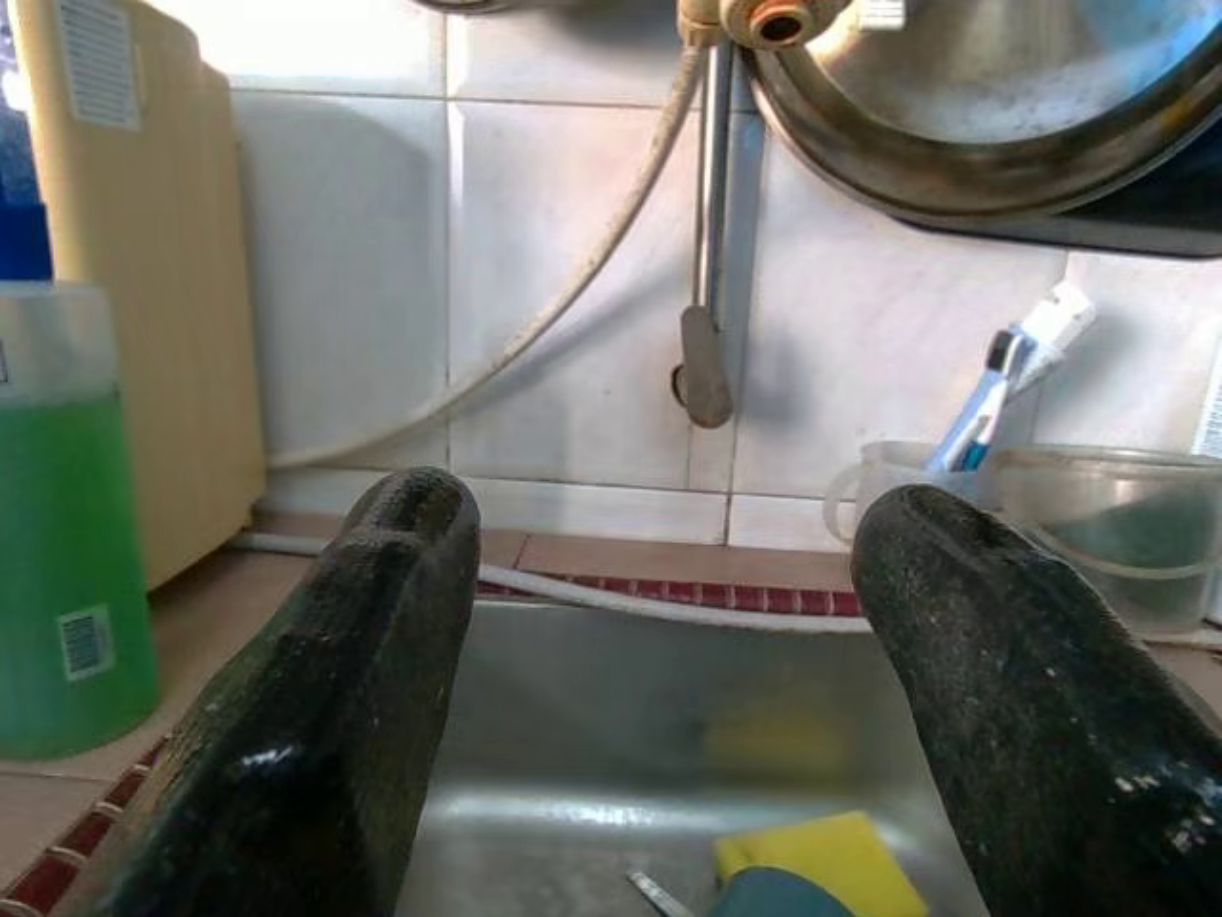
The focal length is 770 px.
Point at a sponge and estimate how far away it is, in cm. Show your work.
Pixel: (814, 853)
Opposite edges: (718, 864), (898, 864)
Size in pixels = 898 − 718 = 180 px
True size ≈ 10.2 cm
Distance from the camera = focal length × true size ÷ size in pixels = 770 × 10.2 ÷ 180 = 43.6 cm
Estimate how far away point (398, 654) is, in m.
0.069
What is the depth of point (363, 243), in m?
0.496
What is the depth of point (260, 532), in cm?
49.9
